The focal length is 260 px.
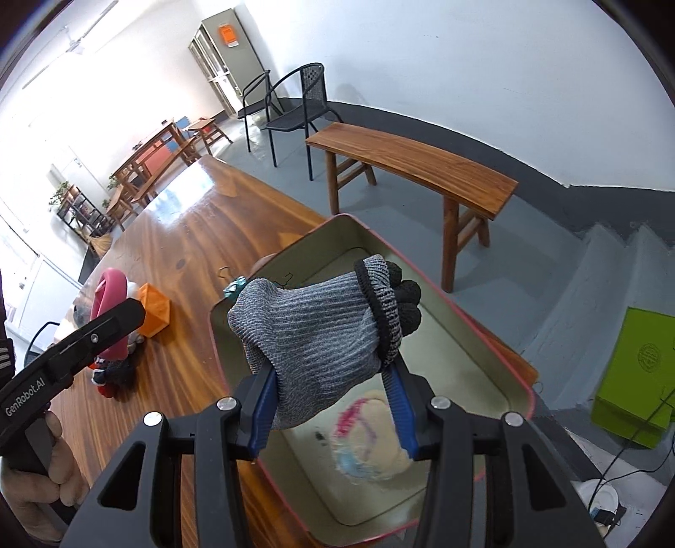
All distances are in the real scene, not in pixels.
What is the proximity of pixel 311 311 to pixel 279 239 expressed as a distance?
0.260 metres

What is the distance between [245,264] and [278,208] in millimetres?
106

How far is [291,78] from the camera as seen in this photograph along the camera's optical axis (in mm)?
2067

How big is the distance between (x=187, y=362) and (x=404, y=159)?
2.988 feet

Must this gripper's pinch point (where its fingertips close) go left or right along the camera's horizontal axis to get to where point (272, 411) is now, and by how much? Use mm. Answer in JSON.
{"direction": "left", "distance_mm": 23}

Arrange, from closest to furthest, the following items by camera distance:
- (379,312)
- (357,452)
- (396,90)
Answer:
(379,312) < (357,452) < (396,90)

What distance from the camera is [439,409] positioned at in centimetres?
7.1

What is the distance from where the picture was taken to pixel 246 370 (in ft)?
0.777

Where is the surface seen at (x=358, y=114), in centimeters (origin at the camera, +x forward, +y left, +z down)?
(176.4, -22.1, -140.6)

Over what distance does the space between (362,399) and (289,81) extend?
10.148 feet

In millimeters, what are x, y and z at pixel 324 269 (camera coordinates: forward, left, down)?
(287, 8, -20)

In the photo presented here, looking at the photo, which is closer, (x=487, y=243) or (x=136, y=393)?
(x=136, y=393)

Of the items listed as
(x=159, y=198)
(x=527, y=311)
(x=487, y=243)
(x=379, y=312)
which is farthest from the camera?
(x=487, y=243)

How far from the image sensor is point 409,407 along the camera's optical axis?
76 mm

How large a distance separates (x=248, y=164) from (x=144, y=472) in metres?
2.595

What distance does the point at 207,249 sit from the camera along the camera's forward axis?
1.283 feet

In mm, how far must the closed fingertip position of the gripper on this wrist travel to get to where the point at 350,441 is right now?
68

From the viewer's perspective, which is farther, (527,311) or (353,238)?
(527,311)

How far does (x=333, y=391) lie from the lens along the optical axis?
0.324ft

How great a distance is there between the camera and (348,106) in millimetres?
1786

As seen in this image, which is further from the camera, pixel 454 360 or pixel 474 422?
pixel 454 360

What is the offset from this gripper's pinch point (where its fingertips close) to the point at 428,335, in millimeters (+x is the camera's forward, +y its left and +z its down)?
(88, -85, 6)

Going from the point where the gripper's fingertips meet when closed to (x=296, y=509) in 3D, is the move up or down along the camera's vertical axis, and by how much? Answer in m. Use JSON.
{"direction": "down", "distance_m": 0.113}

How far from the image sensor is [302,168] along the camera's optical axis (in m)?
1.818

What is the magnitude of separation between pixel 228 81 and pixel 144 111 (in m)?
1.595

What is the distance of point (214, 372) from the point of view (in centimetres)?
26.6

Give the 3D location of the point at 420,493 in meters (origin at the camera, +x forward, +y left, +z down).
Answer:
(0.146, -0.069, 0.161)
